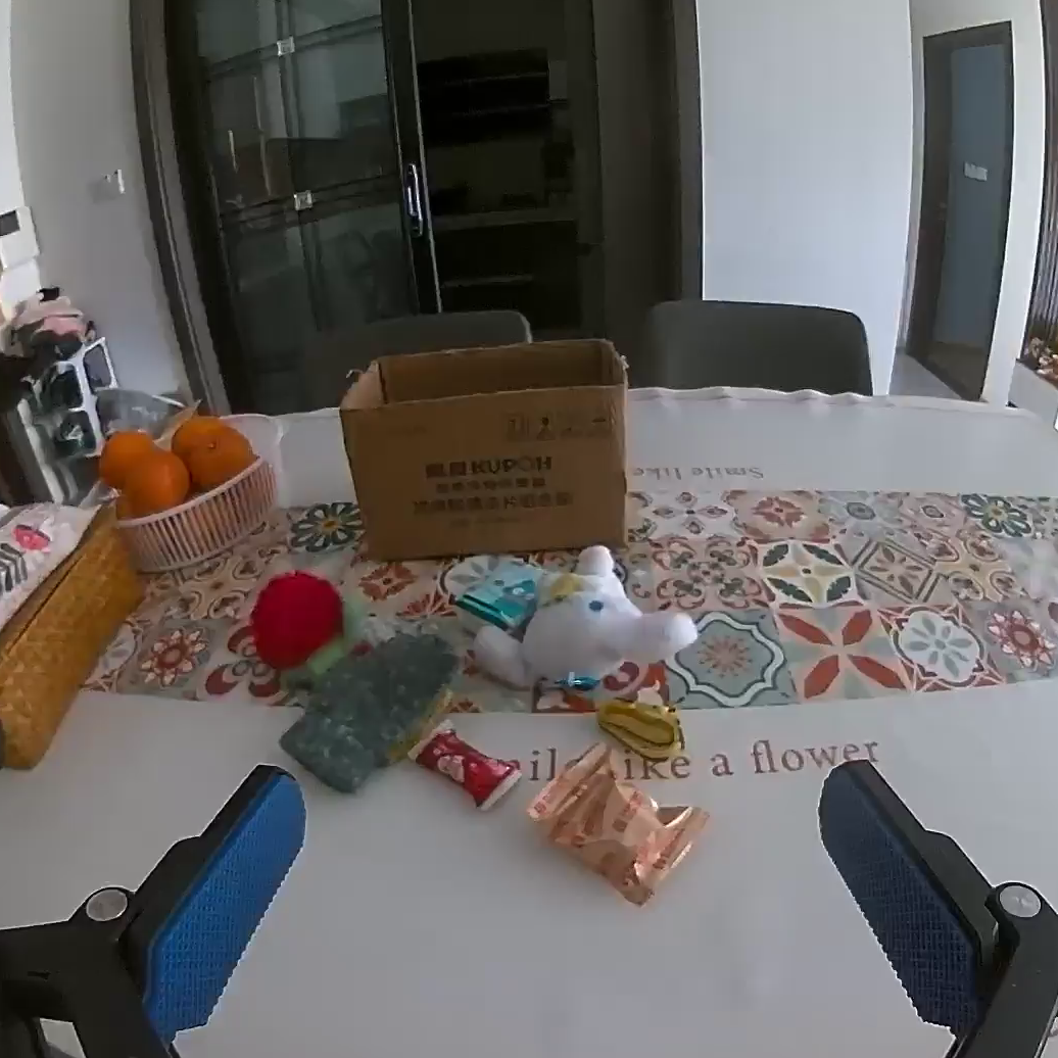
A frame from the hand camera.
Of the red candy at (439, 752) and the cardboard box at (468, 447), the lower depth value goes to the red candy.
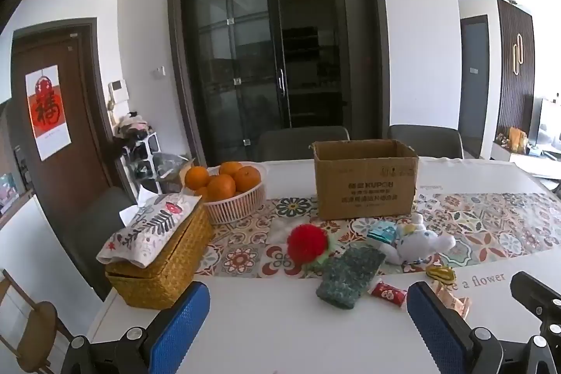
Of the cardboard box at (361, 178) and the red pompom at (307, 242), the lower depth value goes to the red pompom.
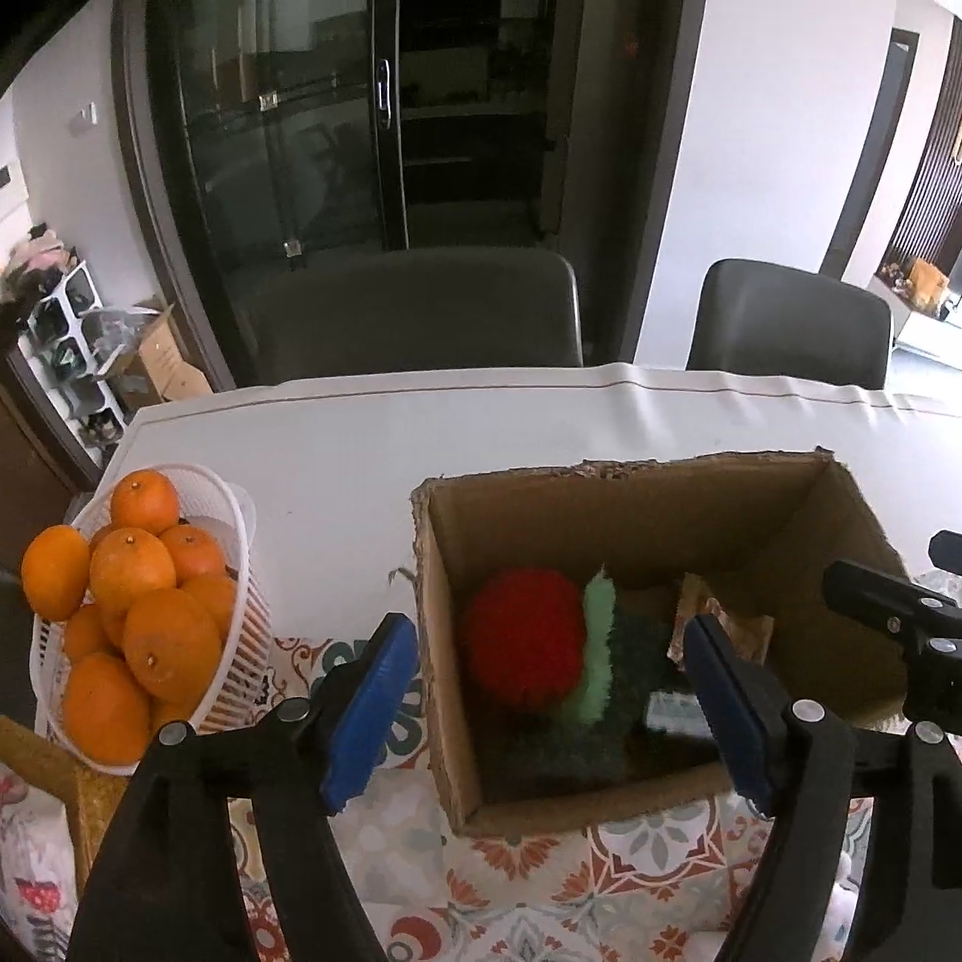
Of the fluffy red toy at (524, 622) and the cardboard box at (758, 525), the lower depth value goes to the fluffy red toy.
